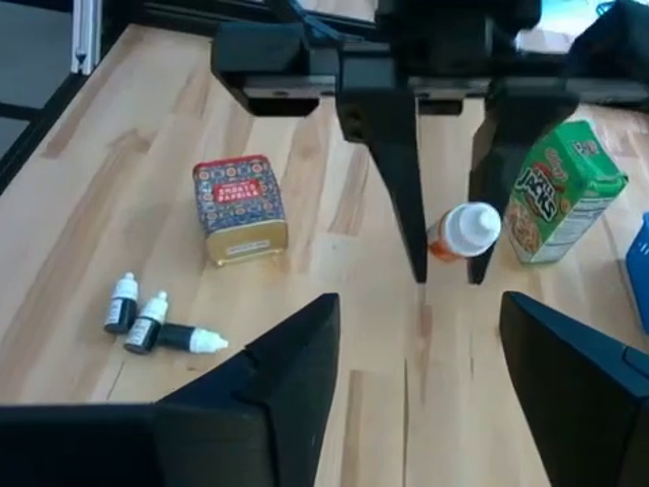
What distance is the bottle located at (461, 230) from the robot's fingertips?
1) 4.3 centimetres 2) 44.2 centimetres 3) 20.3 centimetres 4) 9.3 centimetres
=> 1
